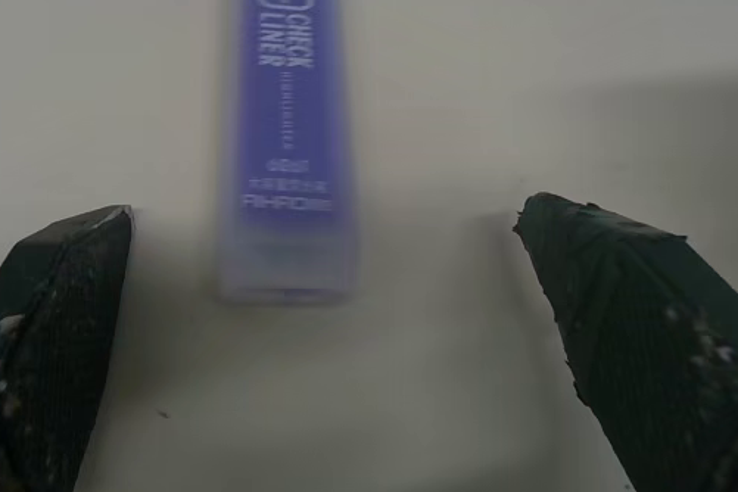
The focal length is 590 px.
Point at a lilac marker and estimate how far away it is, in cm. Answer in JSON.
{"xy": [289, 214], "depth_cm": 9.1}
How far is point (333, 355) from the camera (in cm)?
9.7
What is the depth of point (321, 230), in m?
0.09
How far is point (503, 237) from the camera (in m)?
0.11
